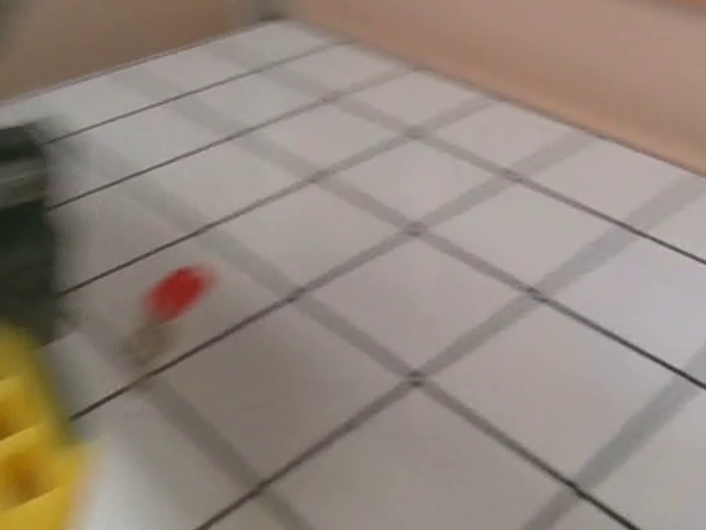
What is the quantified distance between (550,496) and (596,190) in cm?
27.5

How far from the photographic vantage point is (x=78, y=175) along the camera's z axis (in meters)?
0.583

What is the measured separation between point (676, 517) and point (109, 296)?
1.080 ft

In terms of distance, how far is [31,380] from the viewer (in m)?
0.159

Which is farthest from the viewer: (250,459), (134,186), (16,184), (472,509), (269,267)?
(134,186)

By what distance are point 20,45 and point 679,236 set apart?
0.625 meters

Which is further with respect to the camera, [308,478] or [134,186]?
[134,186]

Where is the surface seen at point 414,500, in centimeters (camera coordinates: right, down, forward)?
(2.7, 10.3, 32.9)

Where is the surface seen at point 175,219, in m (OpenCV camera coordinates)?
(-0.119, -0.030, 0.527)

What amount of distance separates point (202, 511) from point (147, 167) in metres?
0.329

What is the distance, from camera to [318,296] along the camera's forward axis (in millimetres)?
450

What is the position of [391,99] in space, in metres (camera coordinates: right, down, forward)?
(0.034, -0.143, 0.676)

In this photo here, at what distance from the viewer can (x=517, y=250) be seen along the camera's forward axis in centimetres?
48.1

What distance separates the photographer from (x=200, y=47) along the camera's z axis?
79.6 centimetres

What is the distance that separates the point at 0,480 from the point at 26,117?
0.585 meters

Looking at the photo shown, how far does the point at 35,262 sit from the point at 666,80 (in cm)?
52.2

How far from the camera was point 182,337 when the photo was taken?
0.425 metres

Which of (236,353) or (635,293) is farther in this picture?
(635,293)

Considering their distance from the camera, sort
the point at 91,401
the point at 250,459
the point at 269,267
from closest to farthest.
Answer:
the point at 250,459 < the point at 91,401 < the point at 269,267

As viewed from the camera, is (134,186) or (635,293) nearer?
(635,293)

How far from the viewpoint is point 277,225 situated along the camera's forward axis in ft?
1.689

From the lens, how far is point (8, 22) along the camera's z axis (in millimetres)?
748

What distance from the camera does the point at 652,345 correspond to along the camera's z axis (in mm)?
403
